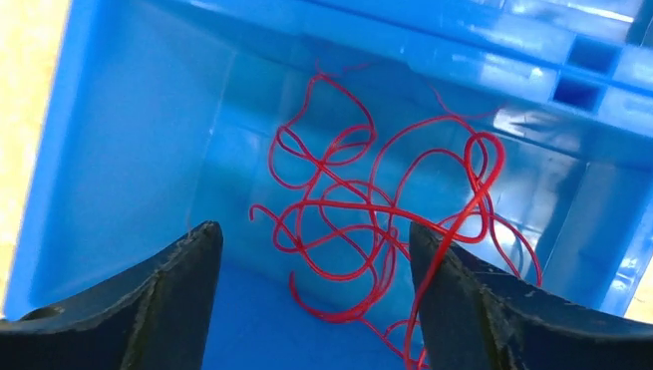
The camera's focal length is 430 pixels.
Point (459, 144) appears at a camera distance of 23.2 centimeters.
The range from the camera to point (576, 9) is 21.5 centimeters.
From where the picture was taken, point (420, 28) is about 12.8 centimeters away.
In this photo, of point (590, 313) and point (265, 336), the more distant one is point (265, 336).
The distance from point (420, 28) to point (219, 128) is 16.3 centimeters.
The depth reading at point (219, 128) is 26.1 centimeters.
